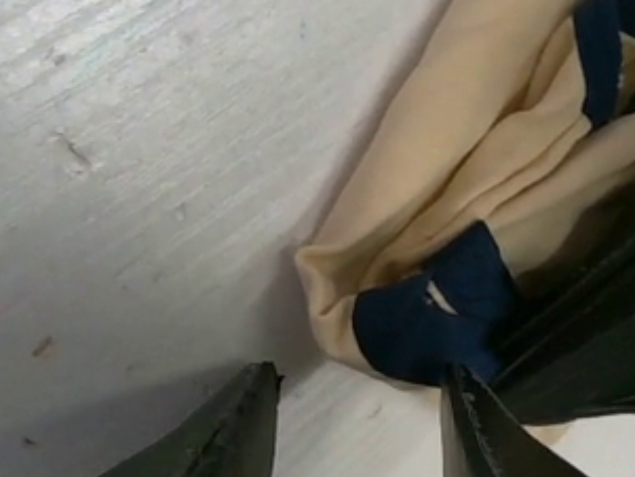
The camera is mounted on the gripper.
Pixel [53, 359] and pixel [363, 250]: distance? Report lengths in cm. 5.4
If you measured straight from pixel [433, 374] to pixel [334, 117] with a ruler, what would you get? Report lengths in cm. 5.1
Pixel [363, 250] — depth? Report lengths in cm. 14.7
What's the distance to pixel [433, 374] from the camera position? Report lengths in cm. 15.2
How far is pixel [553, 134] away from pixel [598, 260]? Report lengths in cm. 2.6
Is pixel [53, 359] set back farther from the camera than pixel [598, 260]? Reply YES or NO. NO
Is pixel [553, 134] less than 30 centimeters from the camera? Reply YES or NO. YES
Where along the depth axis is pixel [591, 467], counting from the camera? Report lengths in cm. 24.7
